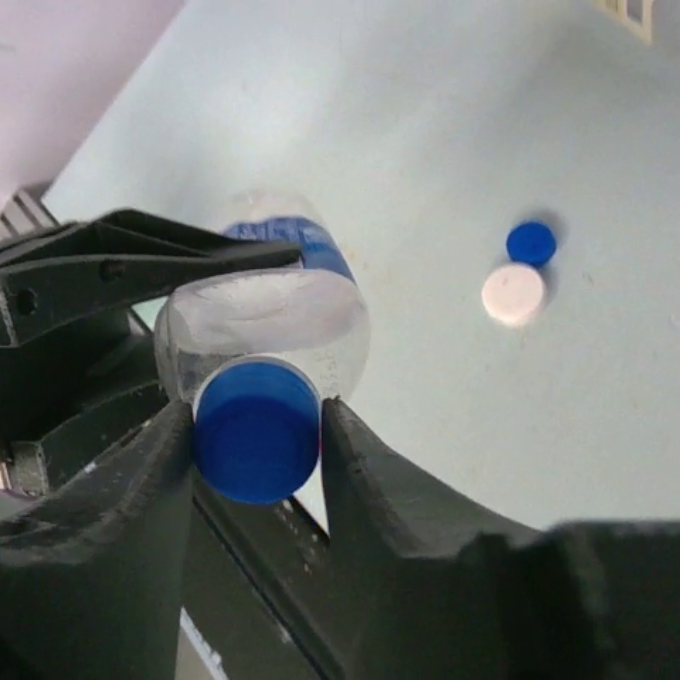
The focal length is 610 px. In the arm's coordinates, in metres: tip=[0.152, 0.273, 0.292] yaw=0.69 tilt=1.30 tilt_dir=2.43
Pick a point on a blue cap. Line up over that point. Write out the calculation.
Blue cap: pixel (257, 429)
Where the gripper would land: (257, 413)
Offset right in the picture ≈ 0.007 m
Offset up in the picture ≈ -0.007 m
Picture right, in the arm's axes = (cos(yaw), sin(yaw)) = (cos(0.69), sin(0.69)) = (0.771, 0.637)
Picture up, in the arm's axes = (-sin(yaw), cos(yaw)) = (-0.637, 0.771)
Move = offset right × picture right + offset up × picture up = 0.007 × (0.771, 0.637) + (-0.007) × (-0.637, 0.771) = (0.010, -0.001) m
New position = tip + move = (0.152, 0.273) + (0.010, -0.001) = (0.162, 0.272) m
Length of the move = √(0.010² + (-0.001)²) = 0.010 m
Lined up already (within 0.02 m)? 0.010 < 0.02, so yes
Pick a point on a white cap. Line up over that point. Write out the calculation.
White cap: pixel (513, 295)
Where the gripper would land: (257, 413)
Offset right in the picture ≈ 0.028 m
Offset up in the picture ≈ 0.134 m
Picture right, in the arm's axes = (cos(yaw), sin(yaw)) = (cos(0.69), sin(0.69)) = (0.771, 0.637)
Picture up, in the arm's axes = (-sin(yaw), cos(yaw)) = (-0.637, 0.771)
Move = offset right × picture right + offset up × picture up = 0.028 × (0.771, 0.637) + 0.134 × (-0.637, 0.771) = (-0.064, 0.121) m
New position = tip + move = (0.152, 0.273) + (-0.064, 0.121) = (0.088, 0.394) m
Length of the move = √((-0.064)² + 0.121²) = 0.137 m
Lined up already (within 0.02 m)? 0.137 ≥ 0.02, so no
